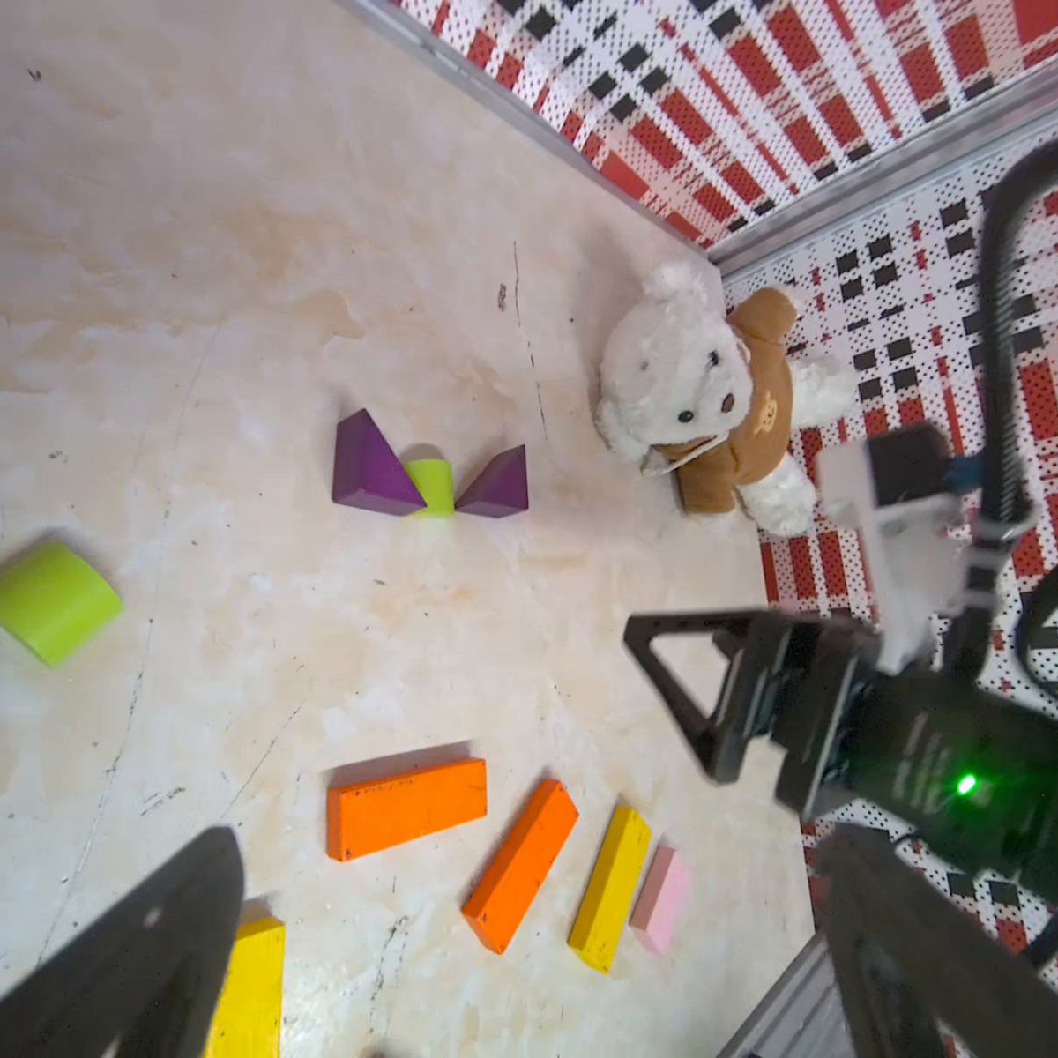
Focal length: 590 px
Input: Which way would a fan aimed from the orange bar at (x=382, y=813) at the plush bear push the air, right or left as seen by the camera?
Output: Right
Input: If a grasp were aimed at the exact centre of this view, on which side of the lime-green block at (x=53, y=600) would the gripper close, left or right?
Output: Right
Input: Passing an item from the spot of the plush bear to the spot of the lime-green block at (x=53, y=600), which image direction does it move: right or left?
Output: Left
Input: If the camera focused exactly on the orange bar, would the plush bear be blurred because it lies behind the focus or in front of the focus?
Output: Behind the focus
